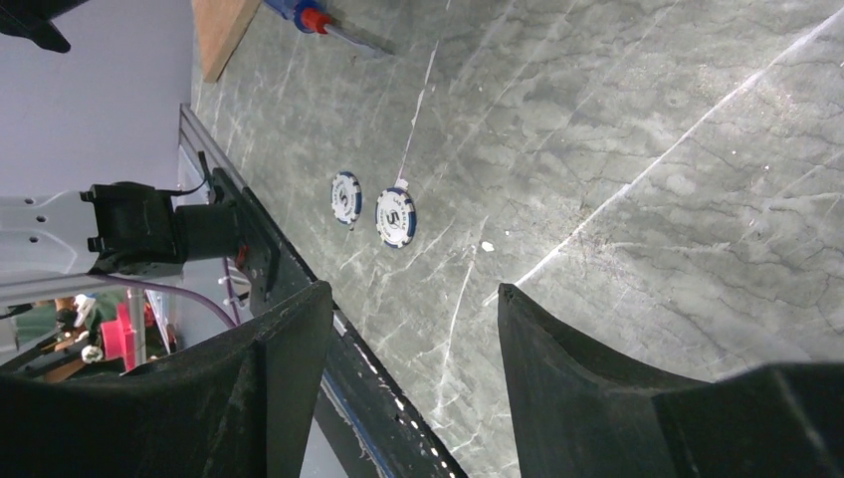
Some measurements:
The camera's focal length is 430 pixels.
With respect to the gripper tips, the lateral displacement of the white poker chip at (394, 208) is 18 mm to the left.
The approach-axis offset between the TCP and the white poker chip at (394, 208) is 115 mm.
